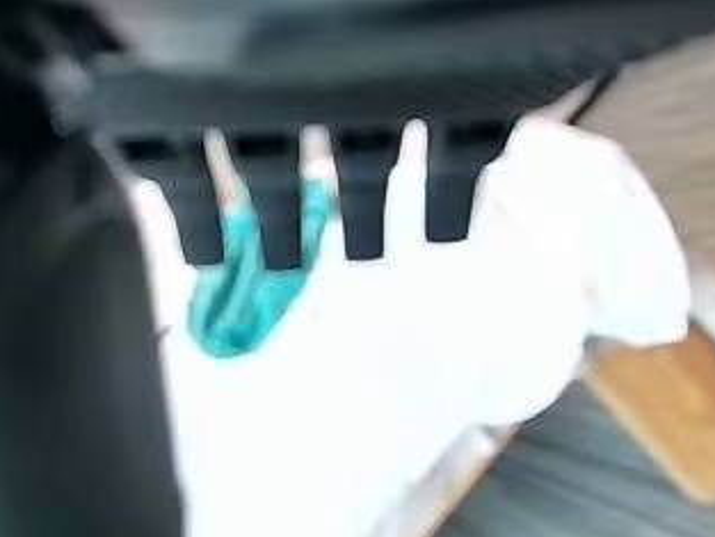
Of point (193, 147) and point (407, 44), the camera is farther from point (193, 147).
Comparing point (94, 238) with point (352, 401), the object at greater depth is point (352, 401).
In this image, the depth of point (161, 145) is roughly 0.117 meters.
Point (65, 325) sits 0.063 meters from the camera.
